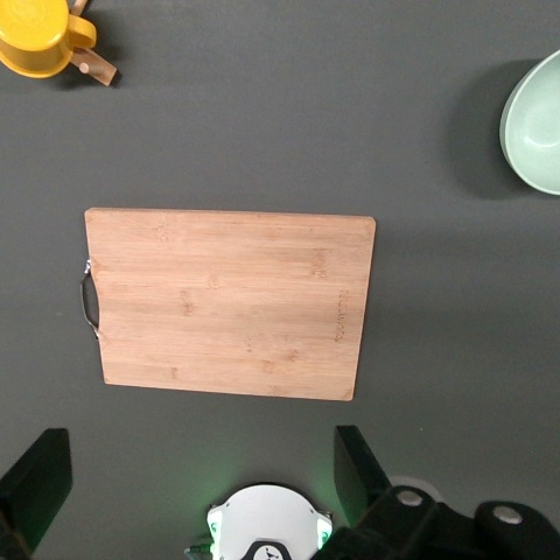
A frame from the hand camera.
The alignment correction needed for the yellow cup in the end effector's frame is 0.155 m left and 0.252 m up.
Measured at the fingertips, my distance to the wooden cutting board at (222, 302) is 0.385 m.
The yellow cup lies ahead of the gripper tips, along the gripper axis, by 0.235 m.
